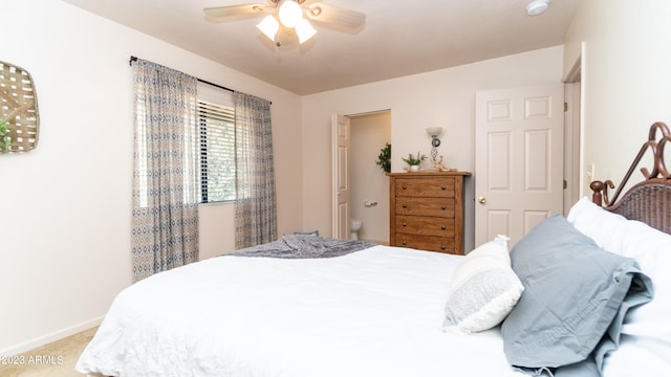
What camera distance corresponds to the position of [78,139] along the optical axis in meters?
2.38

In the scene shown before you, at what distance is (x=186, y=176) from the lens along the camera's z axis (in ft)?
10.0

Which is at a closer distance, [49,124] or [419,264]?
[419,264]

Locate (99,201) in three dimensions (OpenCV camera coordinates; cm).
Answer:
(-192, 11, 250)

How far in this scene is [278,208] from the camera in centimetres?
441

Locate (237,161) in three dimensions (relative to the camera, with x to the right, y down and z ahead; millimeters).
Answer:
(-1169, -319, 3662)

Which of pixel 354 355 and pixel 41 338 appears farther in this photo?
pixel 41 338

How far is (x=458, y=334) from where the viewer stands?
0.97 metres

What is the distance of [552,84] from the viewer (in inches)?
122

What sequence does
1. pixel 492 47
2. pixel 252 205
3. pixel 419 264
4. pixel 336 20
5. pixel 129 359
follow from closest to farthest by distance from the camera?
pixel 129 359 < pixel 419 264 < pixel 336 20 < pixel 492 47 < pixel 252 205

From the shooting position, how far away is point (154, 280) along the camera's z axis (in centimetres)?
147

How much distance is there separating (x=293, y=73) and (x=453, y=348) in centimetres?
362

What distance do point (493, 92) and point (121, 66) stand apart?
3541mm

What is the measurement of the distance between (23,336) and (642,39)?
394cm

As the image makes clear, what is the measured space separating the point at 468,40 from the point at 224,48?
2415mm

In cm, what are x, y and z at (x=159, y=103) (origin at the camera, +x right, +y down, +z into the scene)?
(-161, -78, 282)

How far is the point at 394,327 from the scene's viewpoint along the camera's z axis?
1025mm

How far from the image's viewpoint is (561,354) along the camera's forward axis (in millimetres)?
776

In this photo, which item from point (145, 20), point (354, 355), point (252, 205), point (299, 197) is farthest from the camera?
point (299, 197)

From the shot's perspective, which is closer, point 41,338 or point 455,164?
point 41,338

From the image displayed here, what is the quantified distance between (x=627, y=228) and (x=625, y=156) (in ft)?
2.77

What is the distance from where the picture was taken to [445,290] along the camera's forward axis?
1352 mm

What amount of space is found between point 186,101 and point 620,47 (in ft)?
10.8
